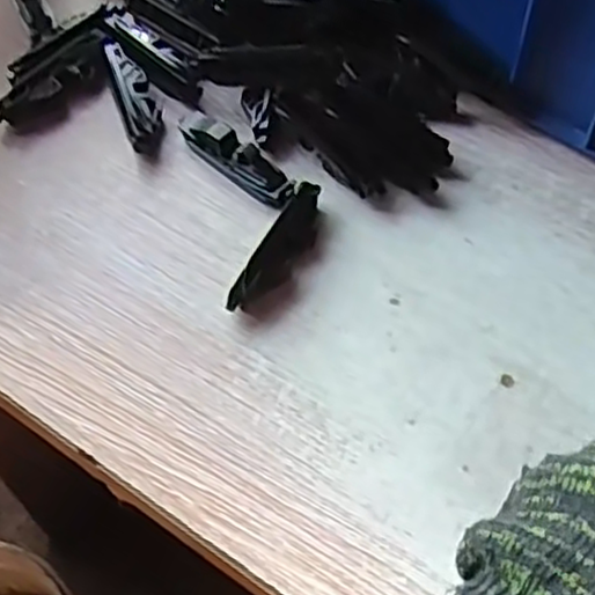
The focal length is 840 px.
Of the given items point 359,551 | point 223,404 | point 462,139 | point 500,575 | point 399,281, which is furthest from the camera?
point 462,139

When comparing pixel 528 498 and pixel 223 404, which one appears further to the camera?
pixel 223 404

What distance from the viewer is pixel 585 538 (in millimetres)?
271

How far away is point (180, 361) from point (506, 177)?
0.200m

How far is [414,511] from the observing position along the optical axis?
0.351 m

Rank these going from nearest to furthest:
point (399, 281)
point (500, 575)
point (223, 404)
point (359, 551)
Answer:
point (500, 575) < point (359, 551) < point (223, 404) < point (399, 281)

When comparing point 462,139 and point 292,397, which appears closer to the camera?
point 292,397

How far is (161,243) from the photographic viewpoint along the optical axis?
1.416 feet

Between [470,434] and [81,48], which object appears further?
[81,48]

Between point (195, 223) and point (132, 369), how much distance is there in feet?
0.289

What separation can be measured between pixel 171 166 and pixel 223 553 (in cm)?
21.8

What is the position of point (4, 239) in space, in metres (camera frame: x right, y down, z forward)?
(-0.153, -0.030, 0.441)

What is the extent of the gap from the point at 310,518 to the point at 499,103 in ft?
0.840

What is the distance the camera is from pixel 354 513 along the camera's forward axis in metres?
0.349

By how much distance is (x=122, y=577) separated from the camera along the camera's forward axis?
3.558 feet

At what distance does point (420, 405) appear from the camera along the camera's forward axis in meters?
0.376

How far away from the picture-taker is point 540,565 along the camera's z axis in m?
0.273

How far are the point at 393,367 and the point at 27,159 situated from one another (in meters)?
0.238

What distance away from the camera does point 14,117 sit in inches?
18.64

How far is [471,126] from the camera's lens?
47.0 cm

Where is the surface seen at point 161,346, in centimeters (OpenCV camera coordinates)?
(-6.4, 2.4, 39.9)

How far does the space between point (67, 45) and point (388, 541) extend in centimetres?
32.8

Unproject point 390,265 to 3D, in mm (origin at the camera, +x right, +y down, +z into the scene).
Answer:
(47, -16, 422)
